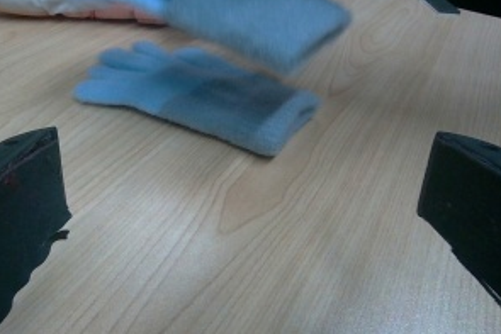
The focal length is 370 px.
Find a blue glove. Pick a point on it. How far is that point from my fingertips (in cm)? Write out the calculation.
Where the fingertips would meet: pixel (238, 155), depth: about 11.4 cm
Blue glove: pixel (184, 85), depth: about 22.1 cm
Forward = object depth - fingertip depth = 22.1 - 11.4 = 10.7 cm
Right of the fingertips: about -2.3 cm
Down from the fingertips: about -3.5 cm
Total distance = sqrt(forward^2 + right^2 + down^2) = sqrt(10.7^2 + (-2.3)^2 + (-3.5)^2) = 11.5 cm
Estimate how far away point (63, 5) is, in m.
0.285
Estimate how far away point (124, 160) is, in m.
0.180
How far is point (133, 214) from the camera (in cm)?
15.6
